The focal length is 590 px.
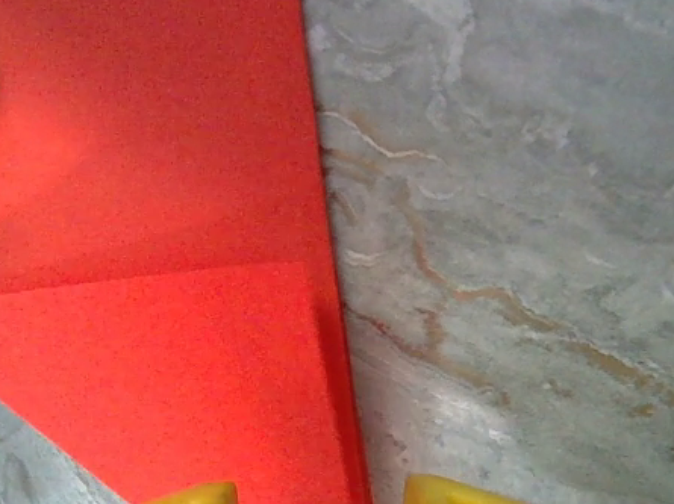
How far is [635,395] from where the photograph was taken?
0.092 m

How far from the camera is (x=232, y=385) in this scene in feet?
0.440

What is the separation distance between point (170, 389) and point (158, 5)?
88 millimetres

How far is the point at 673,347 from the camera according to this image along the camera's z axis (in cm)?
8.8

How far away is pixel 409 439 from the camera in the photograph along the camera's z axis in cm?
11.9

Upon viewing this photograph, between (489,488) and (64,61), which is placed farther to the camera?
(64,61)

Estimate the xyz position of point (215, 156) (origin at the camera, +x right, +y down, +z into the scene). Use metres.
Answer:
(-0.026, -0.021, 0.129)

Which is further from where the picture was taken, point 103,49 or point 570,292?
point 103,49

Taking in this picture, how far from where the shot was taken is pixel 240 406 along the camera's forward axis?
0.134 meters

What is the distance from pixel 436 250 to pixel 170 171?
0.205 ft

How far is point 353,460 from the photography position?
0.126m

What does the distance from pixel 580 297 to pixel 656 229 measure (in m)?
0.015

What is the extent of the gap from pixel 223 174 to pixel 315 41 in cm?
3.4

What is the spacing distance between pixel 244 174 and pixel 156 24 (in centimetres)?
3.8

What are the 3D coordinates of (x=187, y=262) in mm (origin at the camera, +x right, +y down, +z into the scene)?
(-34, 2, 134)

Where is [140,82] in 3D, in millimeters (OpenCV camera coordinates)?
(-44, -38, 131)

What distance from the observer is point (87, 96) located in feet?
0.441

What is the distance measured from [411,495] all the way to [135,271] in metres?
0.085

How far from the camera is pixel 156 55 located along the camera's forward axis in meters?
0.130

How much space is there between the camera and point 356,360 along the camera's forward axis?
124 mm

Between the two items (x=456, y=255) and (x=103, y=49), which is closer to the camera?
(x=456, y=255)
